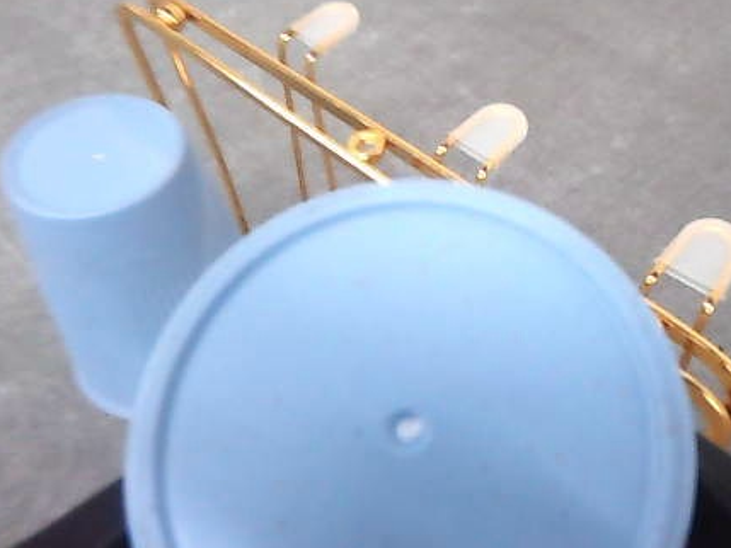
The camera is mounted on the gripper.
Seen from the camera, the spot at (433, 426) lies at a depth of 81mm.
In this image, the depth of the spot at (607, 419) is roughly 79mm.
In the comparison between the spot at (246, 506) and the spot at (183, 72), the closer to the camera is the spot at (246, 506).
